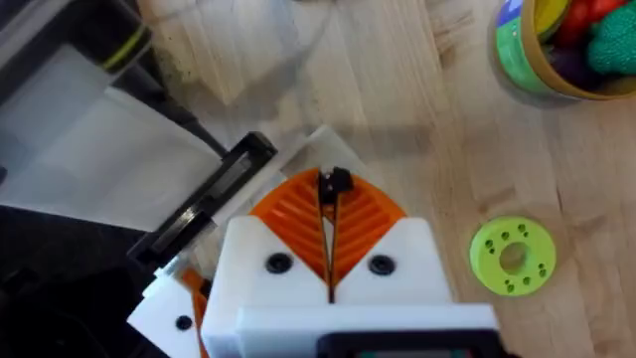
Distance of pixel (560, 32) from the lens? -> 343 mm
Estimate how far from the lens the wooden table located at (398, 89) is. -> 396 mm
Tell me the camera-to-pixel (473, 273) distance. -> 413 mm
